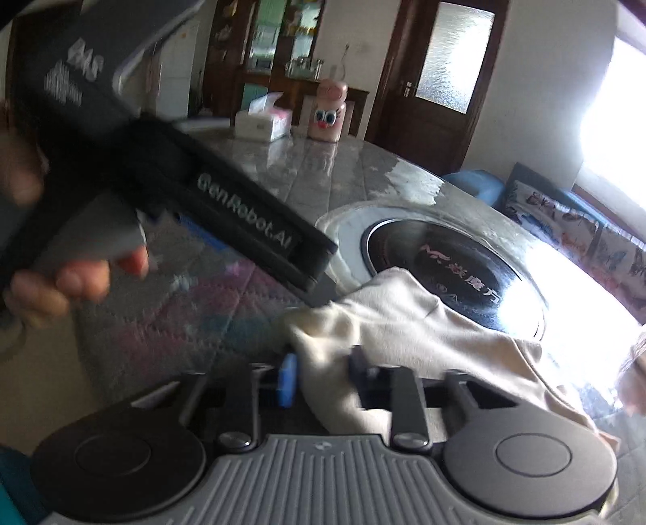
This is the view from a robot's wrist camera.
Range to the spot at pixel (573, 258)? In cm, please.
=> 121.5
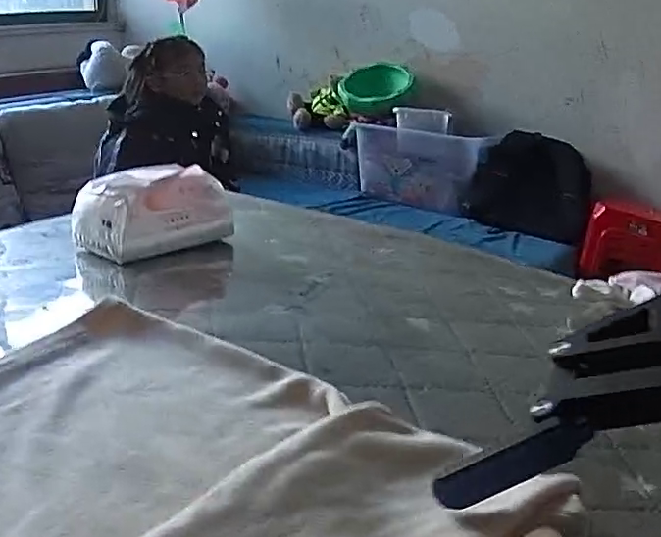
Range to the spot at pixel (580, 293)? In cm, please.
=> 55.0
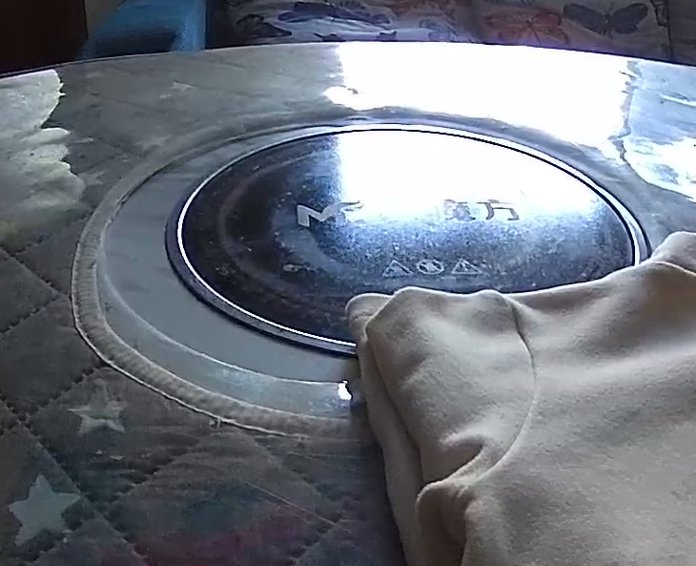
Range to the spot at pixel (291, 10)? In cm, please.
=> 167.8
